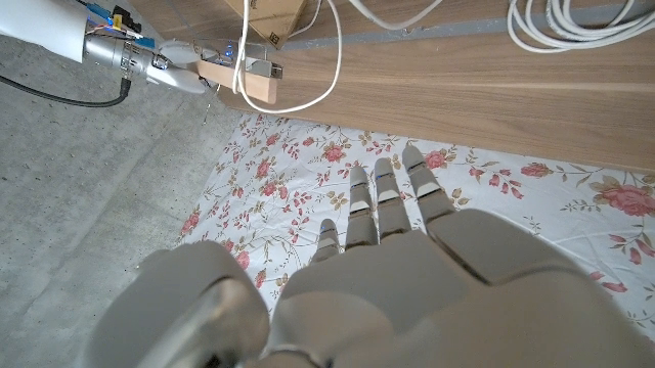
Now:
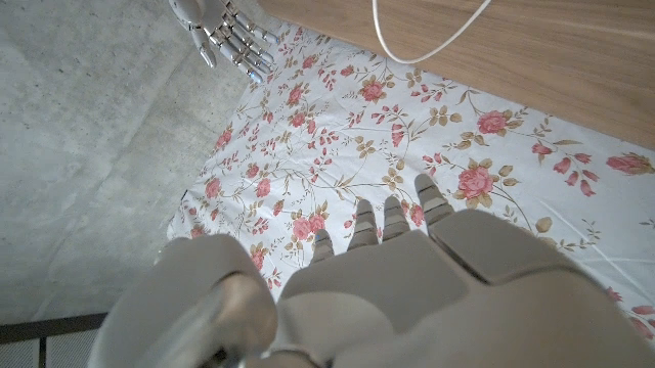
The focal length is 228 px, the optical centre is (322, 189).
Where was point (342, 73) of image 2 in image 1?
[304, 143]
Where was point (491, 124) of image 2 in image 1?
[434, 161]
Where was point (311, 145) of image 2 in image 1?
[286, 209]
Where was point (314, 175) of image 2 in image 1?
[294, 235]
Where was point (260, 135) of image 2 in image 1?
[231, 210]
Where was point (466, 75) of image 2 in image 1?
[404, 129]
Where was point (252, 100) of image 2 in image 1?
[219, 180]
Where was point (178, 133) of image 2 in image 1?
[138, 226]
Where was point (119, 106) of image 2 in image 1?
[69, 207]
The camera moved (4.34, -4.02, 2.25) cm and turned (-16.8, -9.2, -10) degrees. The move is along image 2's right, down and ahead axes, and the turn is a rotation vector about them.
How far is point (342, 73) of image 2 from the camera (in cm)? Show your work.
Same point in image 1: (304, 143)
Lens distortion: small, but non-square pixels can throw off triangulation
Depth ≈ 69.5 cm
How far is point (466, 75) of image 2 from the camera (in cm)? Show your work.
Same point in image 1: (404, 129)
Lens distortion: small, but non-square pixels can throw off triangulation
Depth ≈ 46.9 cm
